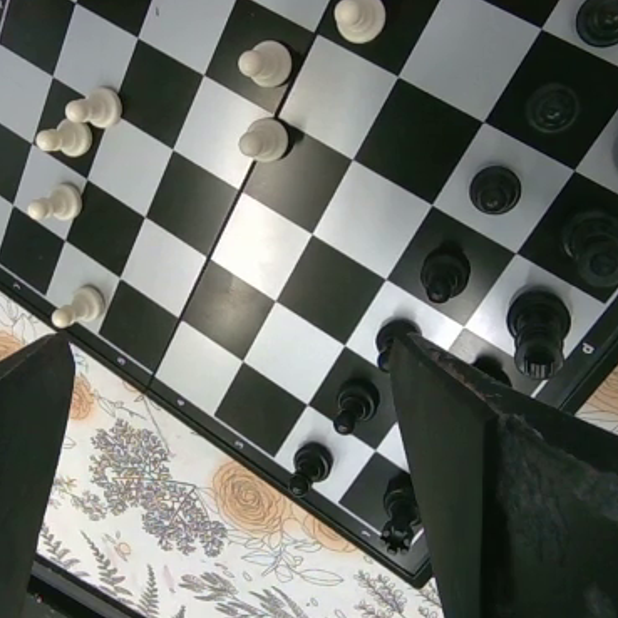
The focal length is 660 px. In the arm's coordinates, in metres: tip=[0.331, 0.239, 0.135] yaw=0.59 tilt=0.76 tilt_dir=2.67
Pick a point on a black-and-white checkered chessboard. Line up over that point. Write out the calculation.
Black-and-white checkered chessboard: at (252, 280)
Going straight down, the gripper lands at: (350, 261)
Error right in the image ≈ -0.039 m
Error up in the image ≈ -0.012 m
Image right, in the arm's axes = (cos(yaw), sin(yaw)) = (cos(0.59), sin(0.59)) = (0.831, 0.556)
Image up, in the arm's axes = (-sin(yaw), cos(yaw)) = (-0.556, 0.831)
Move = error right × image right + error up × image up = -0.039 × (0.831, 0.556) + (-0.012) × (-0.556, 0.831) = (-0.026, -0.032) m
New position = tip + move = (0.331, 0.239) + (-0.026, -0.032) = (0.305, 0.207) m
Distance to move = √((-0.026)² + (-0.032)²) = 0.041 m
Lined up already (within 0.02 m)? 0.041 ≥ 0.02, so no
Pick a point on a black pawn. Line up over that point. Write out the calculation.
Black pawn: at (312, 459)
Going straight down, the gripper lands at: (350, 261)
Error right in the image ≈ -0.012 m
Error up in the image ≈ -0.083 m
Image right, in the arm's axes = (cos(yaw), sin(yaw)) = (cos(0.59), sin(0.59)) = (0.831, 0.556)
Image up, in the arm's axes = (-sin(yaw), cos(yaw)) = (-0.556, 0.831)
Move = error right × image right + error up × image up = -0.012 × (0.831, 0.556) + (-0.083) × (-0.556, 0.831) = (0.036, -0.076) m
New position = tip + move = (0.331, 0.239) + (0.036, -0.076) = (0.367, 0.163) m
Distance to move = √(0.036² + (-0.076)²) = 0.084 m
Lined up already (within 0.02 m)? 0.084 ≥ 0.02, so no
